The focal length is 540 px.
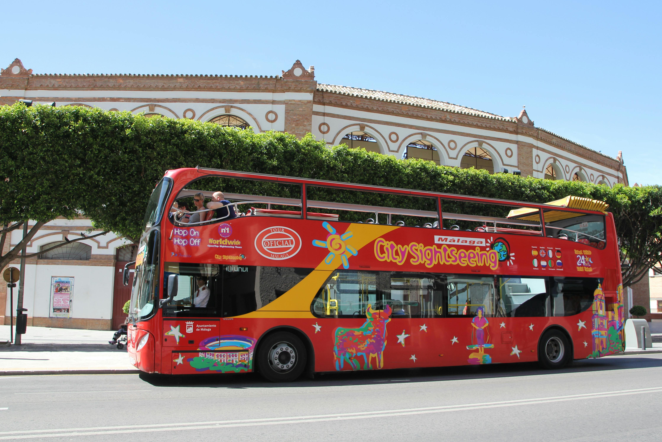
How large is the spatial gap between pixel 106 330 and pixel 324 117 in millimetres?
14542

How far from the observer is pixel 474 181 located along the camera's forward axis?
22344 mm

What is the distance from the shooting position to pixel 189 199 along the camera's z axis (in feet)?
56.0

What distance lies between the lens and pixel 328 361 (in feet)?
34.3

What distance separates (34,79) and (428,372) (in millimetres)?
23880

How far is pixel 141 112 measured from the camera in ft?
82.3

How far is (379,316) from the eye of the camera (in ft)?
36.1

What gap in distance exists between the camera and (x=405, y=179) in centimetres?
2106

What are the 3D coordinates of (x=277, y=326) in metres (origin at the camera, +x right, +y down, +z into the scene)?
(-0.99, 1.98, 10.09)

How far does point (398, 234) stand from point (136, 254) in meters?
5.94

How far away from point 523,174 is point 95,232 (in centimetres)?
2308

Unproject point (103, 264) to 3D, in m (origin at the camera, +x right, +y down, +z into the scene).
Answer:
(-10.72, 2.07, 25.59)

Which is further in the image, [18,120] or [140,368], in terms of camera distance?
[18,120]

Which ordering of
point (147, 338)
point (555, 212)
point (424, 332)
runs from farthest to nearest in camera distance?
point (555, 212) > point (424, 332) > point (147, 338)

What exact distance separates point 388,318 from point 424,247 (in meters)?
1.71

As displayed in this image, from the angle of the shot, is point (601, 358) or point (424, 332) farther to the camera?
point (601, 358)

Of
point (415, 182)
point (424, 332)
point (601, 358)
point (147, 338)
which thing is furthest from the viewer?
point (415, 182)

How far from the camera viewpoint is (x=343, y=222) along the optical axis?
34.5ft

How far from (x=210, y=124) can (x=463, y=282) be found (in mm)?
10808

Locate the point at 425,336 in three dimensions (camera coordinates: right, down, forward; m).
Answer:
(2.00, 2.44, 11.39)

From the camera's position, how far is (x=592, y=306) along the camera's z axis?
44.1 feet

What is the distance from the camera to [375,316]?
1096cm

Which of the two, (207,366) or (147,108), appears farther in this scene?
(147,108)
